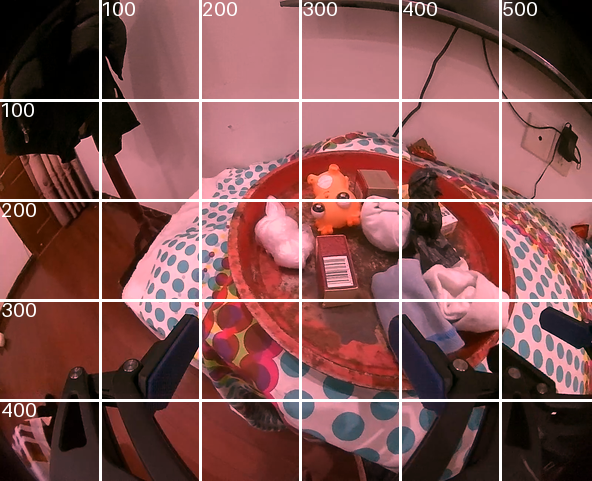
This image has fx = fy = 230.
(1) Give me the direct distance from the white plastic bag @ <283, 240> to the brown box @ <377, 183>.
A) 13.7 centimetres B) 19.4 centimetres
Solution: A
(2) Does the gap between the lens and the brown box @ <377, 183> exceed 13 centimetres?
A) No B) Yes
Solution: B
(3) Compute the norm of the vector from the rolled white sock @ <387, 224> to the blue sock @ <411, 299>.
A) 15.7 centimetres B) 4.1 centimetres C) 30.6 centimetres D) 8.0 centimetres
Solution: D
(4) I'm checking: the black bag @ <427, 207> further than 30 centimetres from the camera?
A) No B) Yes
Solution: A
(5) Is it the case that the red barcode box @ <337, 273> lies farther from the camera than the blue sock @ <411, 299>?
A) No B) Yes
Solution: B
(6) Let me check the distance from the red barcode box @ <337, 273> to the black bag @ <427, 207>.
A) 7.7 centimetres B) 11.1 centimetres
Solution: B
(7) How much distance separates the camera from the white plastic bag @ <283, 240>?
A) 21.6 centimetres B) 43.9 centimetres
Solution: A
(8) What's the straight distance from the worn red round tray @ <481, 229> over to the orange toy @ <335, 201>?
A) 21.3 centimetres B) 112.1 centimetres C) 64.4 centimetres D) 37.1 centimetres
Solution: A
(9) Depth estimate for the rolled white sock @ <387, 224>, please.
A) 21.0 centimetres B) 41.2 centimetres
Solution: A
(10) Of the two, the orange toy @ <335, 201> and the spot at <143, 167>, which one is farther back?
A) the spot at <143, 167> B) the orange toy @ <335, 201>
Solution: A
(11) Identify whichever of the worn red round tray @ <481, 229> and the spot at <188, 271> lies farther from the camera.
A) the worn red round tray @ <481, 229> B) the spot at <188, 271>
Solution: B
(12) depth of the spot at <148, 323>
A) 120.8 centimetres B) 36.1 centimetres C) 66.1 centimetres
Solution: B
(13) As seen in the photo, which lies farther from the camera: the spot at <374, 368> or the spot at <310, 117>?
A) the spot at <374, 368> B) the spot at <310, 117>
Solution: B
